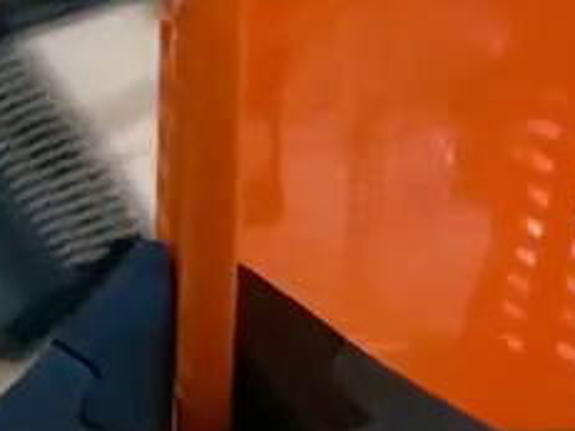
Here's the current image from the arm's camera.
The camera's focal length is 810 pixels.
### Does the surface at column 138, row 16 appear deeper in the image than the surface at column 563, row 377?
Yes

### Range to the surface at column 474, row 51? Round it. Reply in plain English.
19 centimeters from the camera.

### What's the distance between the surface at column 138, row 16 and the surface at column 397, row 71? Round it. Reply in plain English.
Straight line: 48 centimeters.

